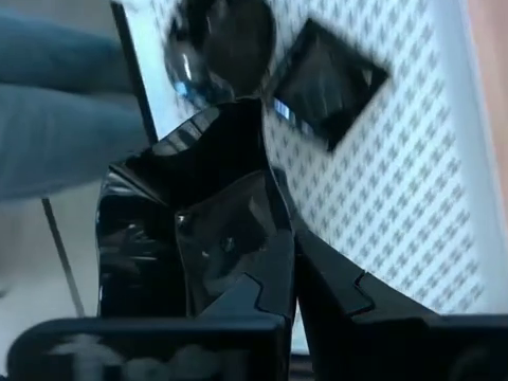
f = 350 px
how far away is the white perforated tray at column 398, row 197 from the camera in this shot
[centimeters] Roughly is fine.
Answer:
~23 cm
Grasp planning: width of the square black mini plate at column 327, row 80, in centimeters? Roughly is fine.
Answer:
~6 cm
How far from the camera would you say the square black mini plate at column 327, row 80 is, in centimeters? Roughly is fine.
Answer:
~22 cm
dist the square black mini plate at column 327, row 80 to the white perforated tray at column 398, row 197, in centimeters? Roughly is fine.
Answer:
~9 cm
